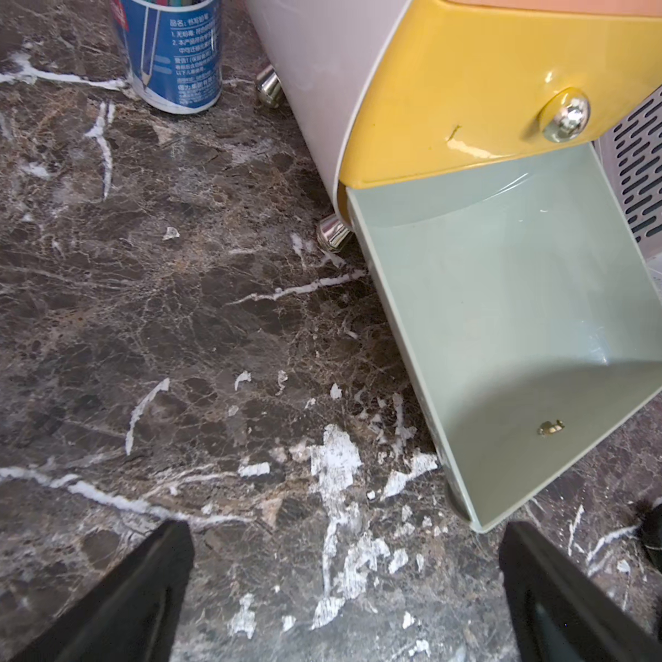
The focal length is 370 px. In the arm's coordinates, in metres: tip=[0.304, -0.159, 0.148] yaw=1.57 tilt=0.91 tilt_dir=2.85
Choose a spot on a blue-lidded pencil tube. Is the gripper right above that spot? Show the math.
Blue-lidded pencil tube: at (167, 31)
Going straight down, the gripper lands at: (264, 513)
Gap right in the image ≈ -0.085 m
Gap up in the image ≈ 0.242 m
Image right, in the arm's axes = (cos(yaw), sin(yaw)) = (cos(1.57), sin(1.57)) = (0.001, 1.000)
Image up, in the arm's axes = (-sin(yaw), cos(yaw)) = (-1.000, 0.001)
Move = gap right × image right + gap up × image up = -0.085 × (0.001, 1.000) + 0.242 × (-1.000, 0.001) = (-0.242, -0.085) m
Goal = tip + move = (0.304, -0.159) + (-0.242, -0.085) = (0.062, -0.244) m
Length of the move = √((-0.242)² + (-0.085)²) = 0.256 m
Lined up (within 0.02 m)? 0.256 ≥ 0.02, so no
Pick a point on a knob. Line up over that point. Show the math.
Knob: at (565, 113)
Going straight down, the gripper lands at: (264, 513)
Gap right in the image ≈ 0.108 m
Gap up in the image ≈ 0.167 m
Image right, in the arm's axes = (cos(yaw), sin(yaw)) = (cos(1.57), sin(1.57)) = (0.001, 1.000)
Image up, in the arm's axes = (-sin(yaw), cos(yaw)) = (-1.000, 0.001)
Move = gap right × image right + gap up × image up = 0.108 × (0.001, 1.000) + 0.167 × (-1.000, 0.001) = (-0.167, 0.108) m
Goal = tip + move = (0.304, -0.159) + (-0.167, 0.108) = (0.137, -0.051) m
Length of the move = √((-0.167)² + 0.108²) = 0.199 m
Lined up before moving (within 0.02 m)? 0.199 ≥ 0.02, so no
